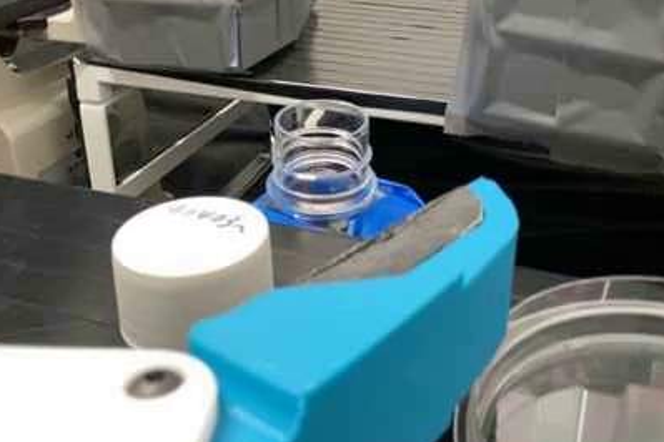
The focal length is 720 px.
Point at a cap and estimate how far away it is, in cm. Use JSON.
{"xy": [190, 260], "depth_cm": 17.3}
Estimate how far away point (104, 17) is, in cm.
37.0
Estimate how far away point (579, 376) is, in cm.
17.2
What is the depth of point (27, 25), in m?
0.40
